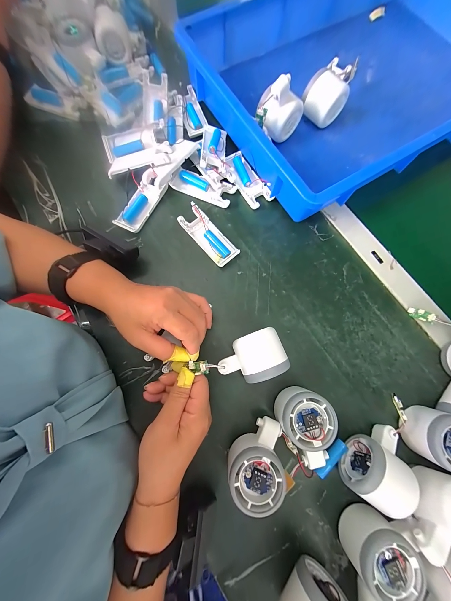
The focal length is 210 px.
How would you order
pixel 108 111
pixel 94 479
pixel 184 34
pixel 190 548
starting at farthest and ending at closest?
1. pixel 108 111
2. pixel 184 34
3. pixel 190 548
4. pixel 94 479

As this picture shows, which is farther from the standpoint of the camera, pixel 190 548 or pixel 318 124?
pixel 318 124

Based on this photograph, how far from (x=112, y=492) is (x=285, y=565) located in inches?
8.55

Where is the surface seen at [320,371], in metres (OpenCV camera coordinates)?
(0.134, 0.099, 0.289)

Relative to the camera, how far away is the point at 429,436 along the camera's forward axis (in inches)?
9.28

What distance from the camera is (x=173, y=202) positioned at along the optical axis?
1.125 ft

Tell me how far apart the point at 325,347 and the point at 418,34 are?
67.6cm

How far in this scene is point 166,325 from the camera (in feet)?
0.72

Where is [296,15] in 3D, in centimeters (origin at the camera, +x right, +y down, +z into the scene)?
(12.9, -51.4, 37.7)

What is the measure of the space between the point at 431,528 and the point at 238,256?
14.68 inches

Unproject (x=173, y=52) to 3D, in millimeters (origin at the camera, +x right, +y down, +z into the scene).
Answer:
(-99, -474, 401)

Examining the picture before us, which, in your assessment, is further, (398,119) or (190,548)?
(398,119)

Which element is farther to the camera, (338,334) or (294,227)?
(294,227)

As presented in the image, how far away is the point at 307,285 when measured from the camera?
1.038 feet

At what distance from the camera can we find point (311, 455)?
9.59 inches

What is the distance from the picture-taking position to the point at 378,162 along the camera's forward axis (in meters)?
0.27

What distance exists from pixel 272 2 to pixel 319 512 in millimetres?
754

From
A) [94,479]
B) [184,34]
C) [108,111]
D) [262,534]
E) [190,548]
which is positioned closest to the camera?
[94,479]

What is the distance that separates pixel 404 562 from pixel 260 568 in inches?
5.86

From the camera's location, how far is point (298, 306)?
310 millimetres

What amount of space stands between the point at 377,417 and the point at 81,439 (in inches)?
13.72

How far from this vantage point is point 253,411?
11.03 inches

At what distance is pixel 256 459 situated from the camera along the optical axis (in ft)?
0.72
